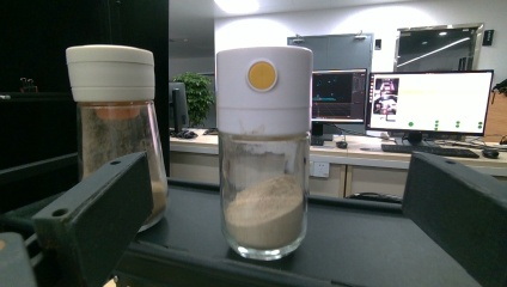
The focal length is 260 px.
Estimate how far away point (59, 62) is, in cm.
128.0
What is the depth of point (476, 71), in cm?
139.5
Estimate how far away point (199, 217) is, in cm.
23.4
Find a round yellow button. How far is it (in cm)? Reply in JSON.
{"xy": [263, 72], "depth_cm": 15.0}
